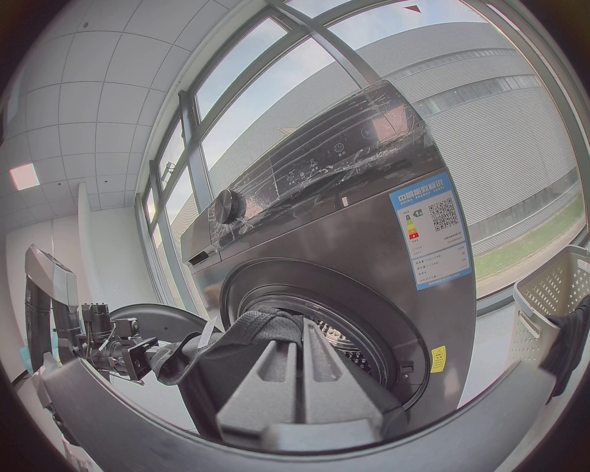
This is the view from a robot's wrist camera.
Guess how far point (435, 278) is from the lens. The distance from the camera to point (435, 278) is 13.6 centimeters.
quick q: point (416, 221) farther from cam than point (161, 183)? no
From the camera, how far is point (248, 122)? Point (248, 122) appears at a camera distance of 107.4 centimeters.
Say which is nearer to the lens: point (390, 170) or point (338, 228). Between point (390, 170) and point (338, 228), the one closer to the camera is point (390, 170).
